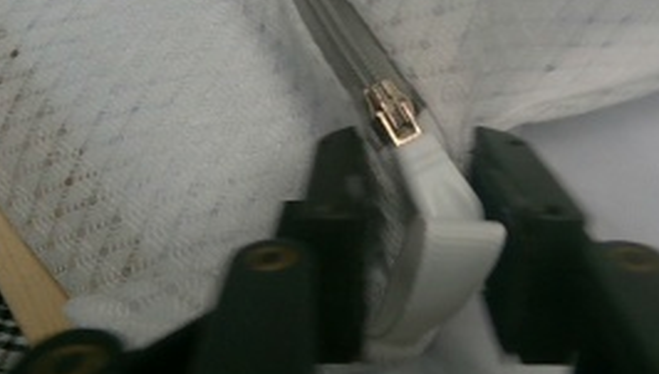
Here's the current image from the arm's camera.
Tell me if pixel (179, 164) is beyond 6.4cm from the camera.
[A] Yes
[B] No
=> [A] Yes
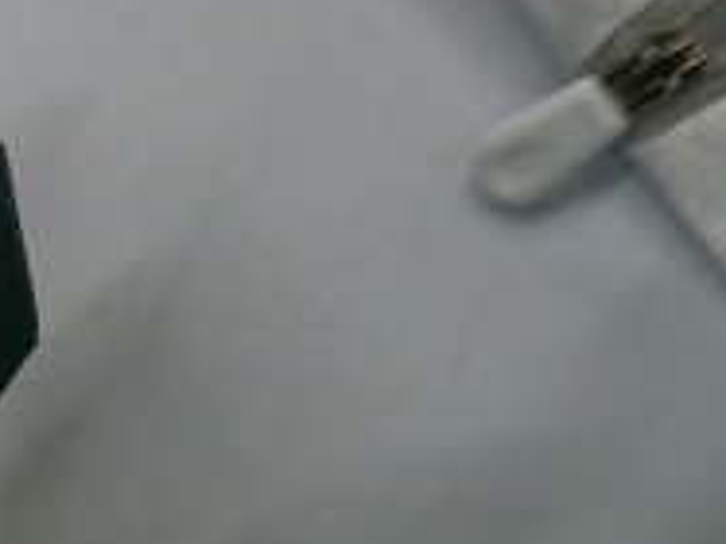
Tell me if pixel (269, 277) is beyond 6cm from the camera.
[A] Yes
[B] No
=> [A] Yes
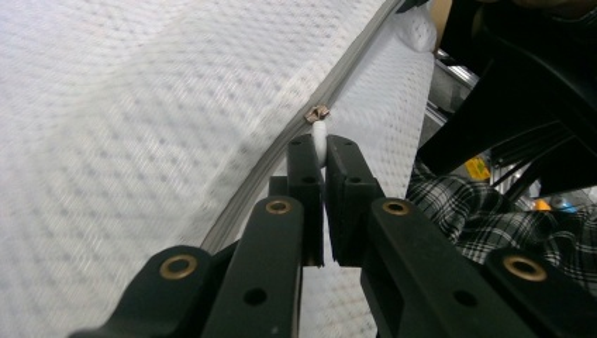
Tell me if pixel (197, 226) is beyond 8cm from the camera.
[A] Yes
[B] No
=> [A] Yes
